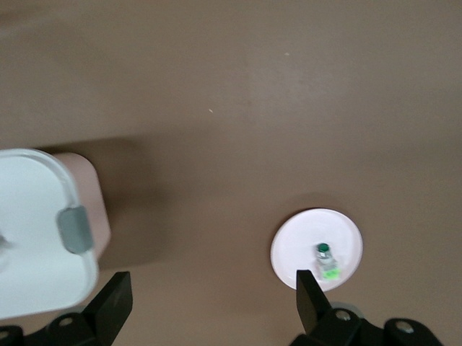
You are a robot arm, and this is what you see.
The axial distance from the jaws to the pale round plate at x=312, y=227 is 15.3 inches.
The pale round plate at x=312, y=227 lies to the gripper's right.
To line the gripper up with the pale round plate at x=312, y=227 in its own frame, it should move 6.9 inches right and 3.7 inches down.
